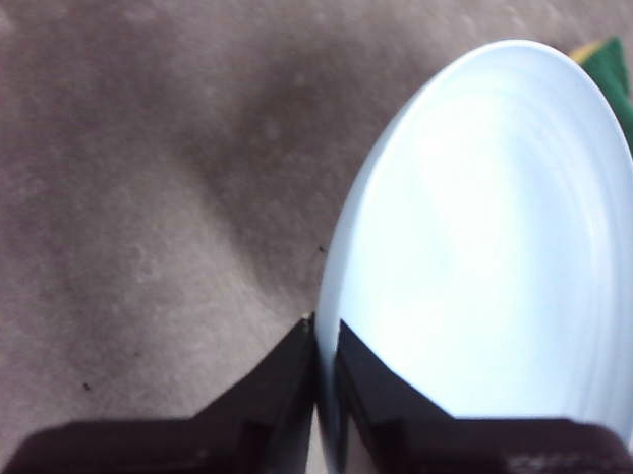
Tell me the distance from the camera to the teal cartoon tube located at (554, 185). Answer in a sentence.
I can't find the teal cartoon tube in this picture.
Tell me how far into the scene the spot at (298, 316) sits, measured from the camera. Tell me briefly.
About 0.275 m.
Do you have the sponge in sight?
yep
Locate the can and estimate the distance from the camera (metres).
I don't see a can.
